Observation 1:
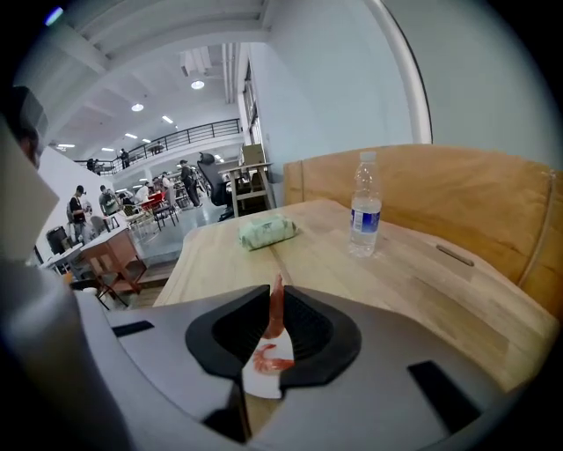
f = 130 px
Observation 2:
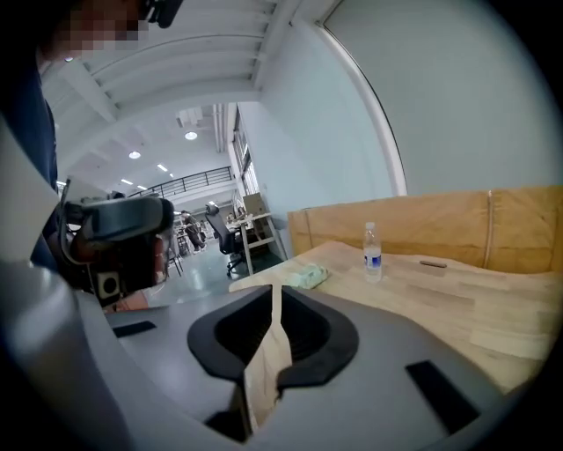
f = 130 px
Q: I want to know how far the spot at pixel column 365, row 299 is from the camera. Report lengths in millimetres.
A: 369 mm
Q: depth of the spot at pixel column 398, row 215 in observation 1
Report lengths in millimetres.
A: 396 mm
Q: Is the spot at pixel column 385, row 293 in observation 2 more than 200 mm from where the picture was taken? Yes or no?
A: yes
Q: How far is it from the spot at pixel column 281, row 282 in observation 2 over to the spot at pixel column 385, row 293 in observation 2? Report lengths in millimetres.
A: 456 mm
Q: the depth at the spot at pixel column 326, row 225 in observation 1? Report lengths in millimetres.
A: 464 mm
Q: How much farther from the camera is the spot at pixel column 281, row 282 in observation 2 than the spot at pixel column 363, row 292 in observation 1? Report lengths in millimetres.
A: 441 mm
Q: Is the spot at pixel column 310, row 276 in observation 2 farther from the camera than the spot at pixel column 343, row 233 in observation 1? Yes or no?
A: yes
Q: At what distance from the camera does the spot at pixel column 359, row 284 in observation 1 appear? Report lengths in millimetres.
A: 212 mm
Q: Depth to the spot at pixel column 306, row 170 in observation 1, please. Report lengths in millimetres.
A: 983 mm
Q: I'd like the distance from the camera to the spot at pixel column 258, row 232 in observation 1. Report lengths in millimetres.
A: 368 mm
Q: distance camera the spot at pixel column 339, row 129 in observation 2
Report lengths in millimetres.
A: 715 mm
